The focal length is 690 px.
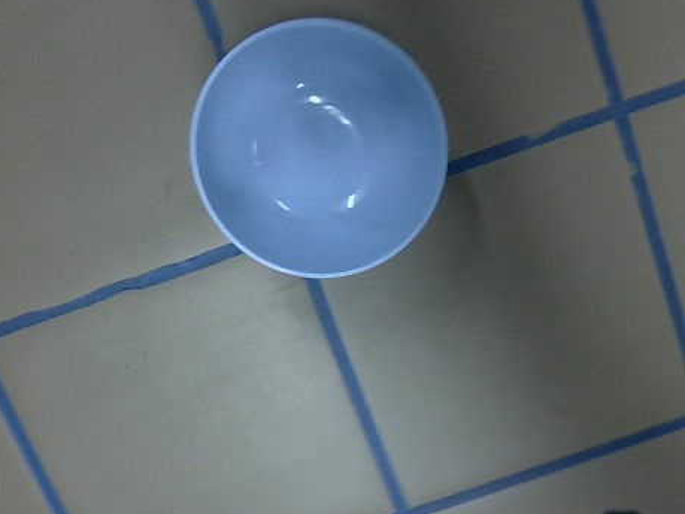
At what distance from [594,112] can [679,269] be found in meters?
0.131

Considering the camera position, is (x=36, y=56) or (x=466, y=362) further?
(x=466, y=362)

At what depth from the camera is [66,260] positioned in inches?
18.99

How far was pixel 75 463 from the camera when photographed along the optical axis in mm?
505

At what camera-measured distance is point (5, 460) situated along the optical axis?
19.74 inches

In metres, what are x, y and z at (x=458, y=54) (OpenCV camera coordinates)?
(0.079, -0.137, 0.476)

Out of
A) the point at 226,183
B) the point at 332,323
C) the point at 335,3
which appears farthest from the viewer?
the point at 332,323

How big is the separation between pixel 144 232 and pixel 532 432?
1.051 ft

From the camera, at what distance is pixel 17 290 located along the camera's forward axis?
0.483 m

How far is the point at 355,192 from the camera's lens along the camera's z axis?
47.7cm

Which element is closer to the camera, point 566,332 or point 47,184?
point 47,184

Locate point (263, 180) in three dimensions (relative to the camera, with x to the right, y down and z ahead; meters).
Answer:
(-0.054, -0.052, 0.470)

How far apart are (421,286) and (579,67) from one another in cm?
18.4

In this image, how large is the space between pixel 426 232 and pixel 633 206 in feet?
0.488

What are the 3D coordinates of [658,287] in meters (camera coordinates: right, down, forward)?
(0.230, 0.022, 0.507)

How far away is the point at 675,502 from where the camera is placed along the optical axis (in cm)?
53.3

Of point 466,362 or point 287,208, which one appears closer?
point 287,208

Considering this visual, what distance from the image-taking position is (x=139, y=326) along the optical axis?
49.2cm

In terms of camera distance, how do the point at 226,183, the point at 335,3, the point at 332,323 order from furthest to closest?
1. the point at 332,323
2. the point at 335,3
3. the point at 226,183

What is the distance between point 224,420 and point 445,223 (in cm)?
21.6

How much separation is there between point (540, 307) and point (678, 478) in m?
0.178

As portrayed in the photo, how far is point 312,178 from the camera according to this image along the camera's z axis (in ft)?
1.562

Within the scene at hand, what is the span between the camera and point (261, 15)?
467 millimetres
